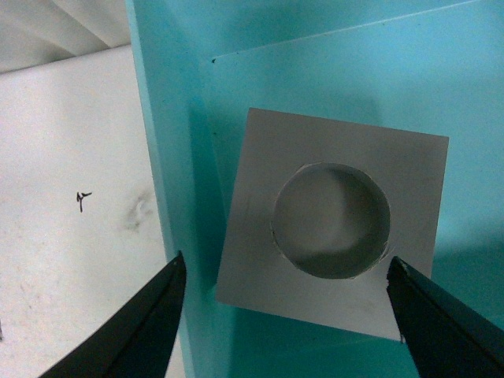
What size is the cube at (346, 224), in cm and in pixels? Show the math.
Real size ≈ 8.6 cm
Edges: (231, 203), (433, 241)
Apparent size = √((433 - 231)² + (241 - 203)²) = 206 px
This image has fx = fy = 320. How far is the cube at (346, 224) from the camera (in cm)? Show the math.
Depth = focal length × real size / apparent size = 320 × 8.6 / 206 = 13.4 cm
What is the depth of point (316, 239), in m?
0.140
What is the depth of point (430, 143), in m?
0.133
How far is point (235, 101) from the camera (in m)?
0.223
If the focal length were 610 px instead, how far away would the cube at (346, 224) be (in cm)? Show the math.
Depth = focal length × real size / apparent size = 610 × 8.6 / 206 = 25.5 cm
